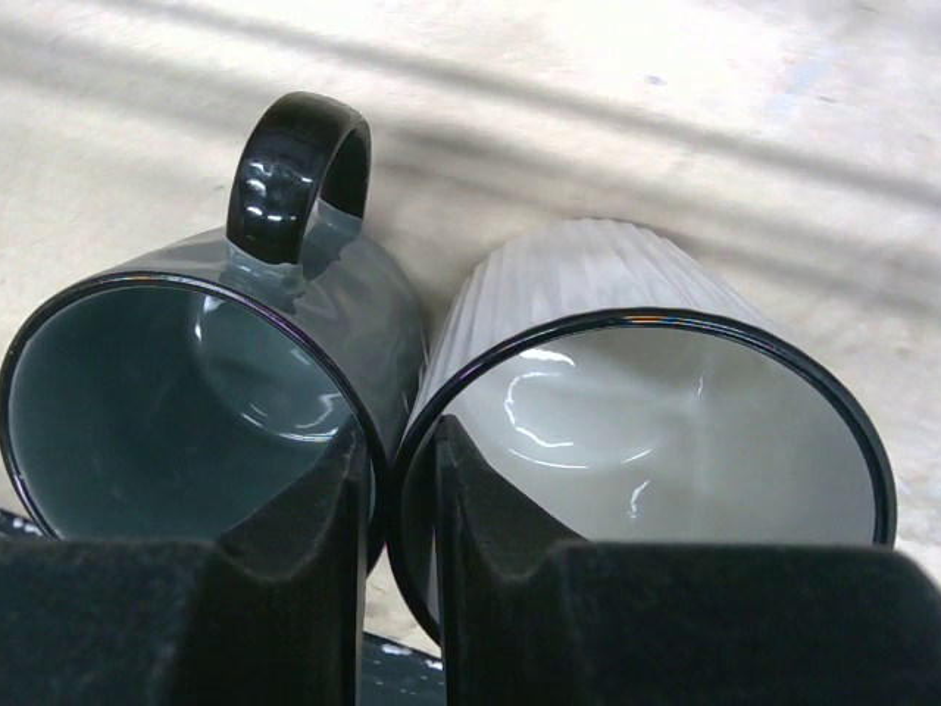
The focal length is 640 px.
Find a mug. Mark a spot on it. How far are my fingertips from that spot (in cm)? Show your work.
Where the fingertips would meet: pixel (402, 429), depth ≈ 15.0 cm
Mug: pixel (196, 366), depth ≈ 20.0 cm
Forward = object depth - fingertip depth = 20.0 - 15.0 = 5.0 cm
Right of the fingertips ≈ -6.5 cm
Down from the fingertips ≈ -1.4 cm
Total distance = √(forward² + right² + down²) = √(5.0² + (-6.5)² + (-1.4)²) = 8.3 cm
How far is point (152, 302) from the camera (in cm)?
17.6
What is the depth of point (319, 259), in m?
0.150
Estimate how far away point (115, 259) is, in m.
0.218
